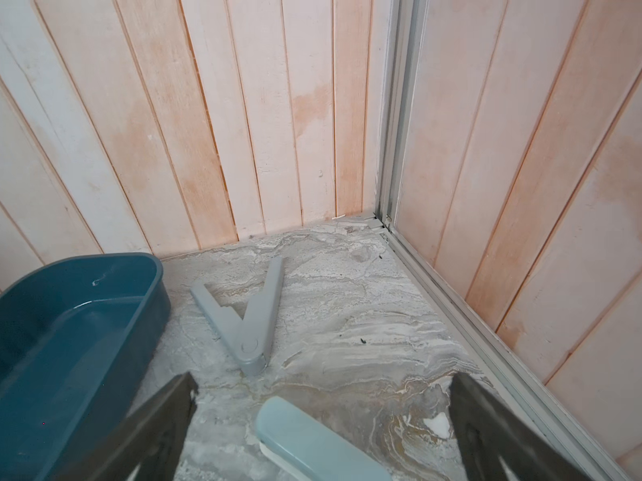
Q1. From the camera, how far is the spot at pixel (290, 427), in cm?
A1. 19.4

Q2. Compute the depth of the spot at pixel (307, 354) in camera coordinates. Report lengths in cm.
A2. 28.8

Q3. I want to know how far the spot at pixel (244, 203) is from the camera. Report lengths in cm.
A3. 43.5

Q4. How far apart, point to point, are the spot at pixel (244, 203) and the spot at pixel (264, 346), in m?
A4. 0.235

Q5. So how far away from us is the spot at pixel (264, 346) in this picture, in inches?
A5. 10.6

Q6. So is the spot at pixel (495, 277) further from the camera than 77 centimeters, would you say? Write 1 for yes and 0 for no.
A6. 0

